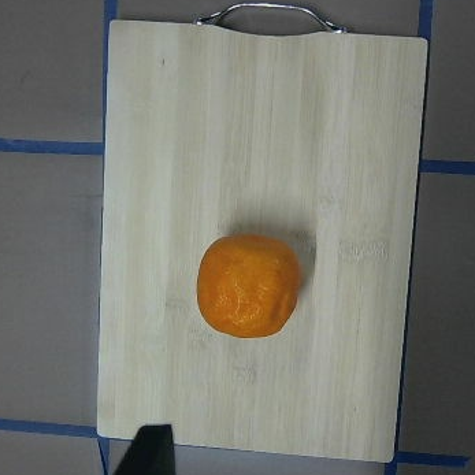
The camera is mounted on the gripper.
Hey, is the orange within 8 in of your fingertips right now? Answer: no
